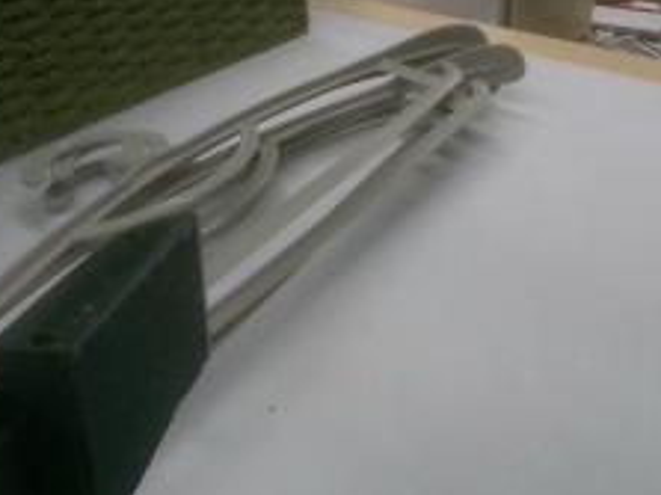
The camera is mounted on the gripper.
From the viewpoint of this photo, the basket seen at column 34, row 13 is 16 inches away.
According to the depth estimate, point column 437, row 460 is 9 inches from the camera.
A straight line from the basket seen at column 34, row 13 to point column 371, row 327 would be 11 inches long.
